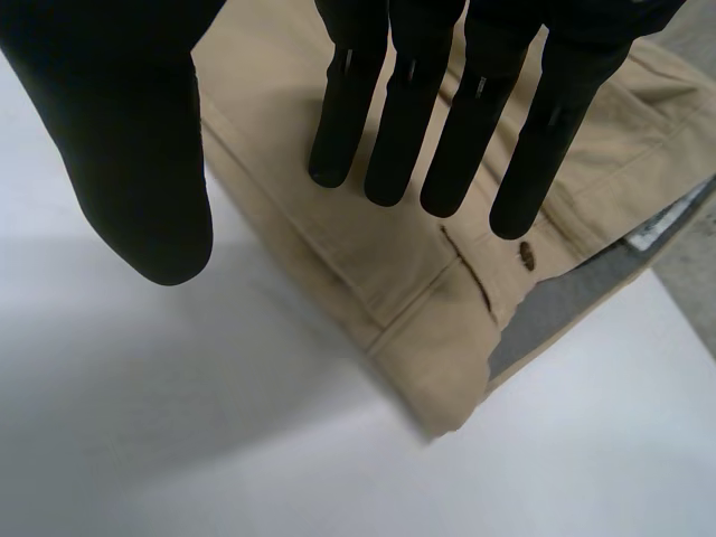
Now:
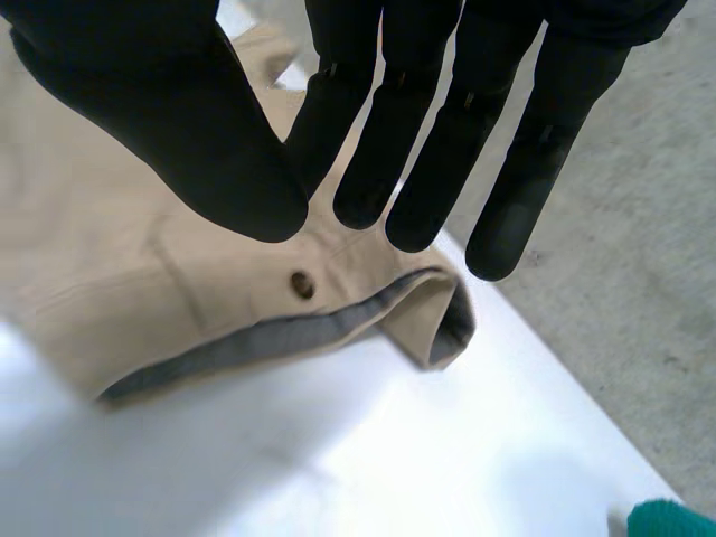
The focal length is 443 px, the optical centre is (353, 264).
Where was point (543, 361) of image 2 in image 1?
[690, 352]
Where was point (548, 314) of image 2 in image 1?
[712, 300]
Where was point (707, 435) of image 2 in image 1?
out of view
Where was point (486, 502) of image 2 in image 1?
[555, 463]
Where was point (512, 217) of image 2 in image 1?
moved
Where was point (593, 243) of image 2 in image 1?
out of view
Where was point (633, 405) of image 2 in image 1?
out of view
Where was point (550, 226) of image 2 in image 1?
out of view
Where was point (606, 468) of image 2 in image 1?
out of view
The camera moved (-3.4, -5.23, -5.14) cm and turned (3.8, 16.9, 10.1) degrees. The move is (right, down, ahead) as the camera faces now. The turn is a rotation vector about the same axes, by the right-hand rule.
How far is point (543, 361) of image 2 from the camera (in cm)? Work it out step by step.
Match in image 1: (690, 352)
Lens distortion: small
Without the rotation = (690, 352) rotated by (-3.8, -16.9, -10.1) degrees = (531, 325)
Parallax in y = 325 − 361 = -36 px
Pixels from centre = 325 − 264 = 61 px
Depth = (focal length × move down − pixels from centre × move ahead) ÷ parallax = (443 × (-5.23) − 61 × (-5.14)) ÷ (-36) = (-2316.89 − (-313.54)) ÷ (-36) = -2003.35 ÷ (-36) = 55.6 cm
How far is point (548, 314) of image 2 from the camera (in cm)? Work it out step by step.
Match in image 1: (712, 300)
Lens distortion: small
Without the rotation = (712, 300) rotated by (-3.8, -16.9, -10.1) degrees = (537, 278)
Parallax in y = 278 − 314 = -36 px
Pixels from centre = 278 − 264 = 14 px
Depth = (focal length × move down − pixels from centre × move ahead) ÷ parallax = (443 × (-5.23) − 14 × (-5.14)) ÷ (-36) = (-2316.89 − (-71.96)) ÷ (-36) = -2244.93 ÷ (-36) = 62.4 cm
